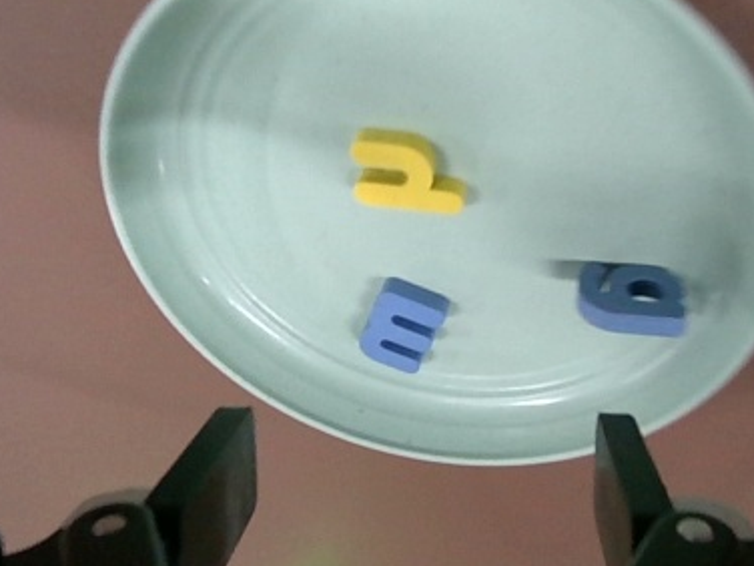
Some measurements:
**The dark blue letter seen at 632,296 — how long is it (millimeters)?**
~32 millimeters

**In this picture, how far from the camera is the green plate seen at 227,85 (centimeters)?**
~22.8 centimeters

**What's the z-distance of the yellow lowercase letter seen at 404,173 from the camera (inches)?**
~9.3 inches

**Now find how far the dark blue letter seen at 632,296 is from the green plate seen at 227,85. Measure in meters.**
~0.140 meters

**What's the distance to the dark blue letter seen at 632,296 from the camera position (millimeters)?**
~246 millimeters

